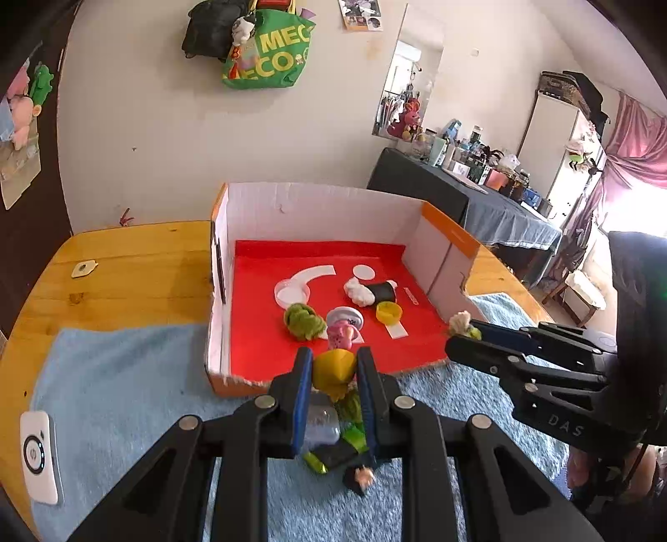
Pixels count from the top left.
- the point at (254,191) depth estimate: 28.6 cm
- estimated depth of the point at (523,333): 14.1 cm
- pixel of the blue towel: (124,375)
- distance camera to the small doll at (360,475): 15.1 cm
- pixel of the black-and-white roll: (371,291)
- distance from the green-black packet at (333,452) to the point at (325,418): 3.1 cm
